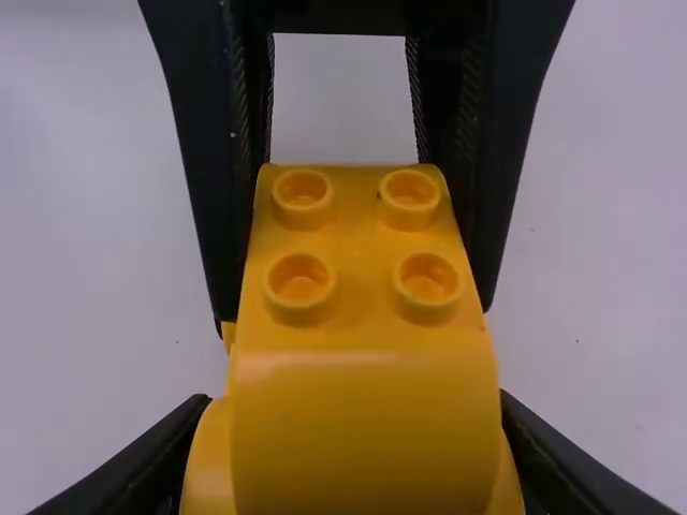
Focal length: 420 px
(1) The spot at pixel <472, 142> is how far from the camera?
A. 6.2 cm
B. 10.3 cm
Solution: A
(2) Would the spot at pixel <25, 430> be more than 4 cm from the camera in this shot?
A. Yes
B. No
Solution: A
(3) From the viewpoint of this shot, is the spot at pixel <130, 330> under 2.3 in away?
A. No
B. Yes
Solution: A
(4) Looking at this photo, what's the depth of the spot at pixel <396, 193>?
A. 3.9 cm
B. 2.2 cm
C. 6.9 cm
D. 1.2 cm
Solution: C
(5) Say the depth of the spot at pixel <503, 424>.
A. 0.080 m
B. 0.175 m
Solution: A
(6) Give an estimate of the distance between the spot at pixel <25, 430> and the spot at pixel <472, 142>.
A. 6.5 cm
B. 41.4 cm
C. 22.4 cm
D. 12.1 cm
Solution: D
